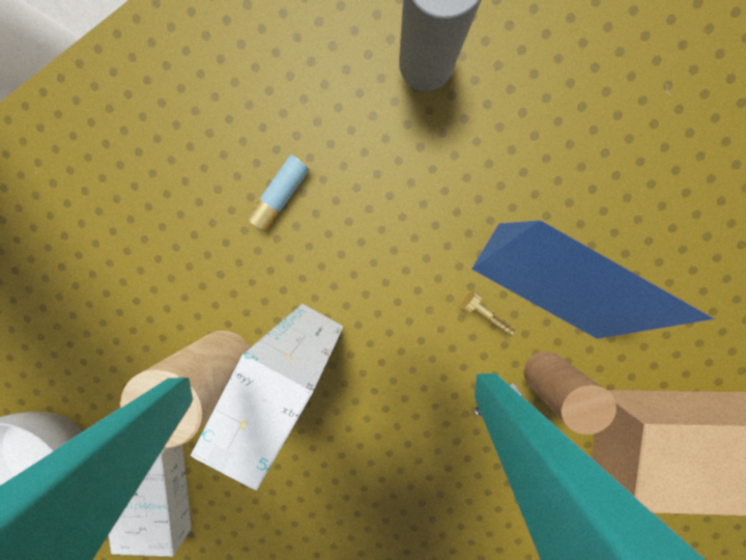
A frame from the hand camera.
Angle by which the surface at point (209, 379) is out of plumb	0°
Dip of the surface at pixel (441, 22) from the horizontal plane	89°
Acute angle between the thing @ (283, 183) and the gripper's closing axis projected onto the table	51°
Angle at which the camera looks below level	81°
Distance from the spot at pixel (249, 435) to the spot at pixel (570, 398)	16.6 centimeters
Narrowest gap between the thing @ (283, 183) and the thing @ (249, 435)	5.5 centimeters
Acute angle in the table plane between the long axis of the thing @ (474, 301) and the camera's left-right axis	36°
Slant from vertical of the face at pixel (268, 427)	90°
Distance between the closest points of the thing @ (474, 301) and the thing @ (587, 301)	1.3 centimeters
